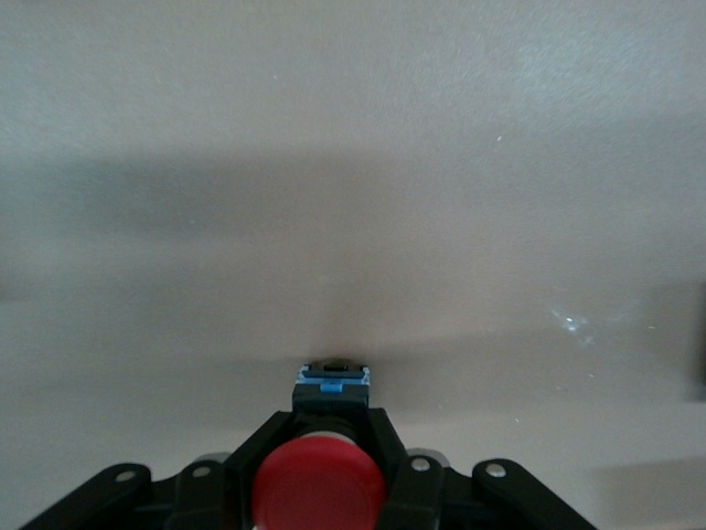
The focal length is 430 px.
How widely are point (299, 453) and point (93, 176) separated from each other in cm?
13.3

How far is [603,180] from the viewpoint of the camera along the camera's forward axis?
0.17m

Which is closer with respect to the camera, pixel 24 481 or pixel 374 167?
pixel 374 167

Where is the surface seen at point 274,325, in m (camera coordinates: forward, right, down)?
(0.186, -0.036, 0.024)

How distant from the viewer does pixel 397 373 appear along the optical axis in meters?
0.19

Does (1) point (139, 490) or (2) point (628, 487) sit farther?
(2) point (628, 487)

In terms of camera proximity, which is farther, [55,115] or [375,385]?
[375,385]

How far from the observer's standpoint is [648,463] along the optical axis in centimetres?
21.2

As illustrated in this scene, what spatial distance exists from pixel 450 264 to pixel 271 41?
10.9 centimetres

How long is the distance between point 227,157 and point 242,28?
4.5 cm

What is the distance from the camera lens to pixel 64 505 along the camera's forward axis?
0.09 metres

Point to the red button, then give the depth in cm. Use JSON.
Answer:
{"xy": [319, 486], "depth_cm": 11.4}

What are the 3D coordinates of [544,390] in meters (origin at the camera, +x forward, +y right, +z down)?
(0.198, 0.088, 0.056)

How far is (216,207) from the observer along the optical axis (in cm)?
17.0

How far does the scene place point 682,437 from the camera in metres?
0.21

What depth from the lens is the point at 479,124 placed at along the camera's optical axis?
0.16 m

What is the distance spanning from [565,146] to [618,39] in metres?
0.04

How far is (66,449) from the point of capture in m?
0.21
